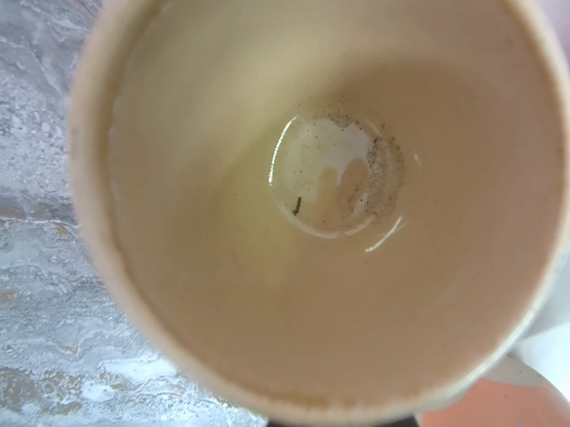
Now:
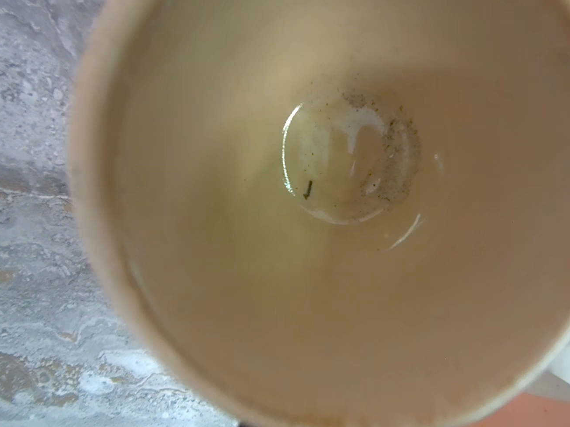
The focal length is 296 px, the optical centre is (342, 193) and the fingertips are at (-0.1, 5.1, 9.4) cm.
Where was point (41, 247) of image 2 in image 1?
[39, 268]
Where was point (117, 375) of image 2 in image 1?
[116, 383]
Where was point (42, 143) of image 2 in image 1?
[33, 172]
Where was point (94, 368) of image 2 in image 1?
[95, 378]
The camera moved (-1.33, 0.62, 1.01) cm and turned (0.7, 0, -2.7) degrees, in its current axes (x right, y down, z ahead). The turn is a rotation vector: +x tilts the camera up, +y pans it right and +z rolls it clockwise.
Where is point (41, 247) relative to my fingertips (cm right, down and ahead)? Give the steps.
Same point in image 1: (39, 268)
Lens distortion: small, but non-square pixels can throw off triangulation
Depth by eye ≈ 13.9 cm
Right of the camera ≈ -14.2 cm
Down from the camera ≈ 2.4 cm
From the fingertips = (right, down, depth) - fingertips = (-14.2, 2.4, 13.9) - (-0.1, 5.1, 9.4) = (-14.1, -2.7, 4.5) cm
If I closed now, would that point be between the fingertips? no
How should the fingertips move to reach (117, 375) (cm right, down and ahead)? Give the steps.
Same point in image 1: (116, 383)
Lens distortion: small, but non-square pixels can throw off triangulation
Depth by eye ≈ 15.3 cm
Right of the camera ≈ -11.7 cm
Down from the camera ≈ 8.8 cm
From the fingertips = (right, down, depth) - fingertips = (-11.7, 8.8, 15.3) - (-0.1, 5.1, 9.4) = (-11.6, 3.7, 5.9) cm
If I closed now, would that point be between the fingertips? no
